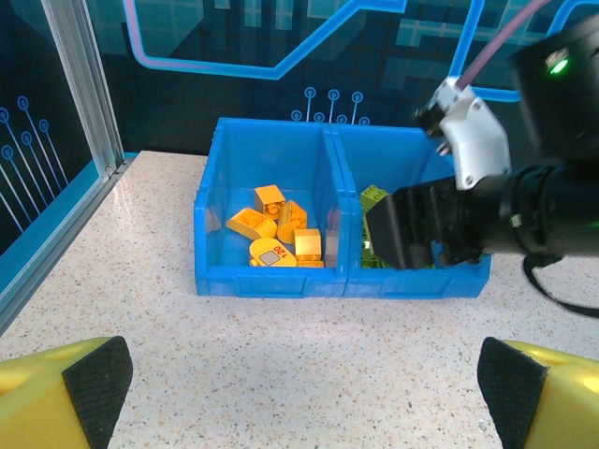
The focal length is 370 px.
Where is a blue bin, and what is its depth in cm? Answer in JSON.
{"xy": [255, 153], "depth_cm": 51.8}
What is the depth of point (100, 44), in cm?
53.9
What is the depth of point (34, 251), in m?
0.461
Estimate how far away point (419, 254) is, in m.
0.279
